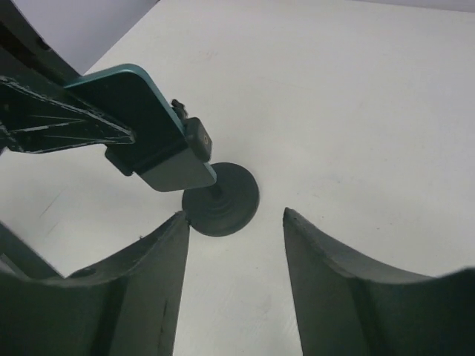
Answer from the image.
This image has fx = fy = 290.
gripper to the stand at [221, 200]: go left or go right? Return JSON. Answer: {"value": "left"}
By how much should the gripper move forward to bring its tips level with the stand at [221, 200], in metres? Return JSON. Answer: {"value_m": 0.150}
